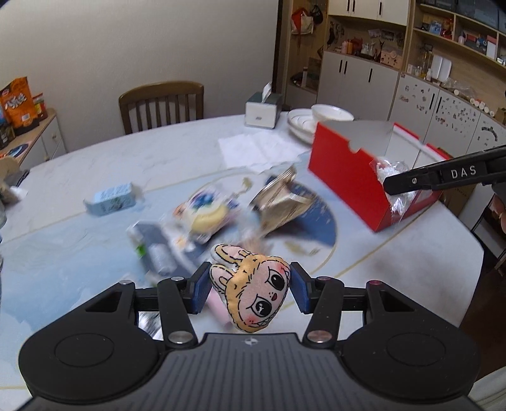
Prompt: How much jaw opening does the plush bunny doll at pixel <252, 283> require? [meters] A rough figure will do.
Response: around 0.04 m

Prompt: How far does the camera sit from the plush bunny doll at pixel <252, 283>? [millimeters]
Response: around 129 mm

